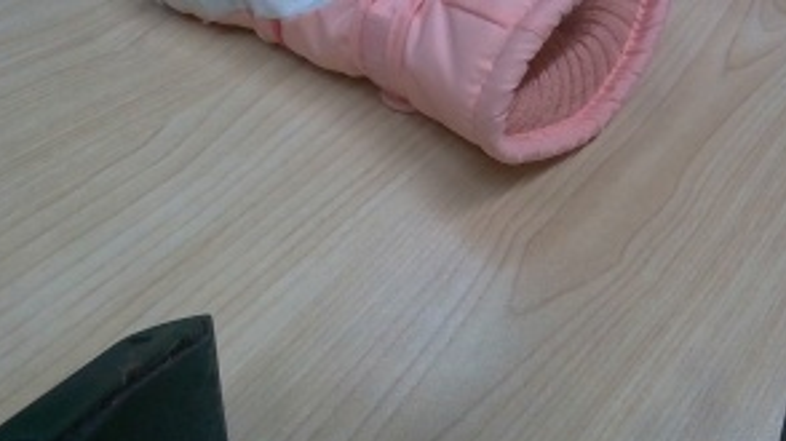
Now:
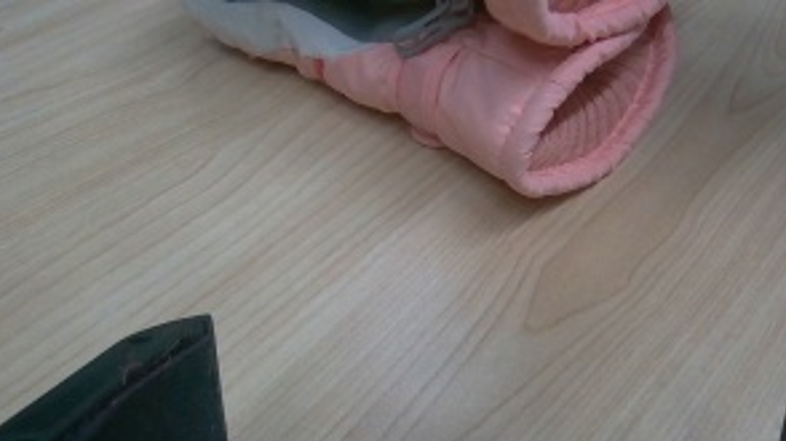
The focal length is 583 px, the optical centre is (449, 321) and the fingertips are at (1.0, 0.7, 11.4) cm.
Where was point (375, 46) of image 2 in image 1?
[334, 2]
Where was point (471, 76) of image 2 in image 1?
[438, 28]
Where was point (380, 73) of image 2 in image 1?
[342, 31]
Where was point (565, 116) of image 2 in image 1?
[542, 70]
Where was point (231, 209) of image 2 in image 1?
[184, 184]
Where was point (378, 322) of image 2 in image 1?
[347, 306]
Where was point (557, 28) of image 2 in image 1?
out of view
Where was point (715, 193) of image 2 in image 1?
[712, 158]
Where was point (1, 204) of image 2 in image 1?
out of view
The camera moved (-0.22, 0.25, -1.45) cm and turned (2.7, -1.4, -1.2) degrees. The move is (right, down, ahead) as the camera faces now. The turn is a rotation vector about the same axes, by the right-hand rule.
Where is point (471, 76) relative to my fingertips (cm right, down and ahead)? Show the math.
Match in image 1: (438, 28)
Lens distortion: small, but the point shifts too little to triangulate reliably
Depth by eye ~ 17.2 cm
Right of the camera = (x - centre x) * depth / focal length = (471 - 449) * 17.2 / 583 = 0.6 cm
Down from the camera = (y - centre y) * depth / focal length = (76 - 321) * 17.2 / 583 = -7.2 cm
Offset = (right, down, depth) - fingertips = (0.6, -7.2, 17.2) - (1.0, 0.7, 11.4) = (-0.4, -7.9, 5.8) cm
Between the fingers? no
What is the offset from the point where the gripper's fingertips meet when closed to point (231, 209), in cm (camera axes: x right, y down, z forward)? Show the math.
Match in image 1: (184, 184)
Lens distortion: small
Corrected for the turn = (184, 184) rotated by (-2.7, 1.4, 1.2) degrees = (206, 209)
Disparity in x = 206 - 231 = -25 px
Pixels from centre = 206 - 449 = -243 px
Depth = (focal length * move right - pixels from centre * move ahead) / disparity = (583 * (-0.22) - (-243) * (-1.45)) / (-25) = (-128.26 - 352.35) / (-25) = -480.61 / (-25) = 19.2 cm
Right of the camera = (x - centre x) * depth / focal length = (231 - 449) * 19.2 / 583 = -7.2 cm
Down from the camera = (y - centre y) * depth / focal length = (209 - 321) * 19.2 / 583 = -3.7 cm
Offset = (right, down, depth) - fingertips = (-7.2, -3.7, 19.2) - (1.0, 0.7, 11.4) = (-8.2, -4.4, 7.8) cm
Between the fingers? no
